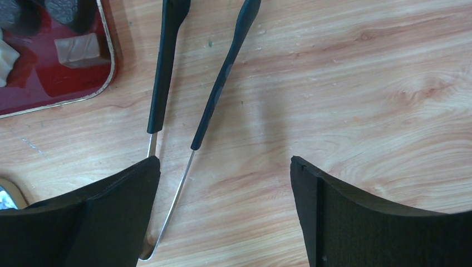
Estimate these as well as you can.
> A person stands in front of the camera, facing it. Which of their hands, left or right, is farther from the glossy red tray at pixel 46,85?
Left.
> Sorting the image centre and the glossy red tray at pixel 46,85 by x ascending, which comes first, the object or the centre?
The object.
